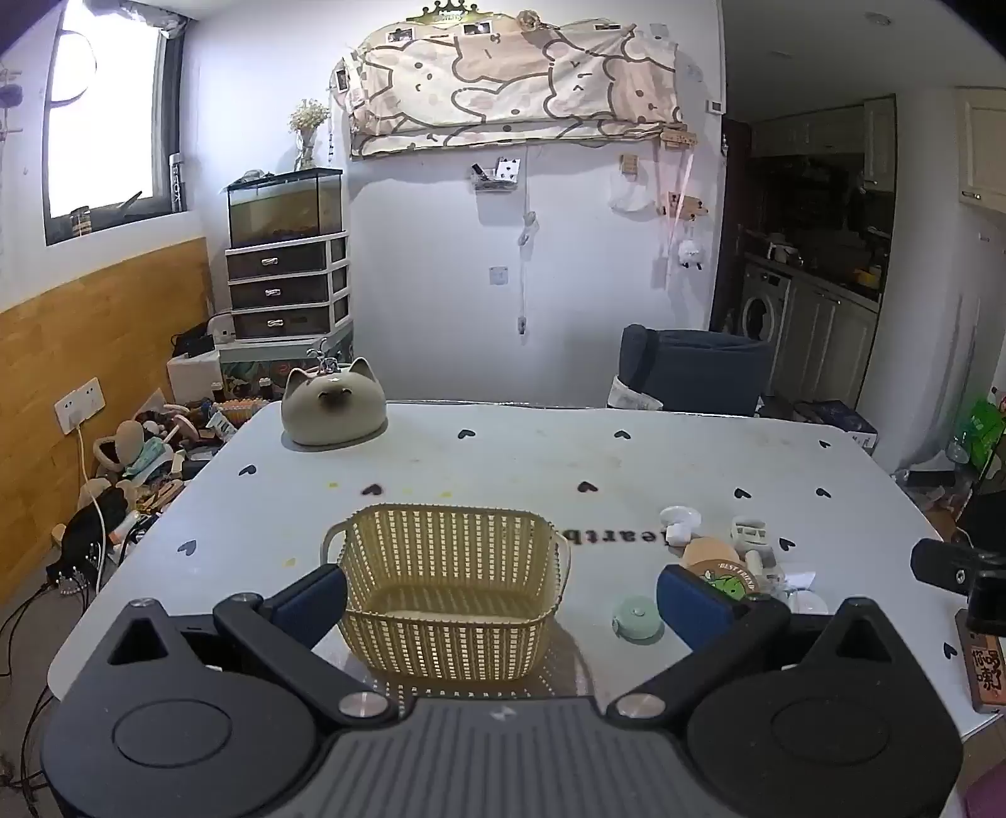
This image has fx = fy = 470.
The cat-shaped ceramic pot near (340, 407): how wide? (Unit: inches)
about 4.5 in
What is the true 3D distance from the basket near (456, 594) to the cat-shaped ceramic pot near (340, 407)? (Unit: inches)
about 15.2 in
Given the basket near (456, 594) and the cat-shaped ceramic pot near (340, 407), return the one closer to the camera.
the basket
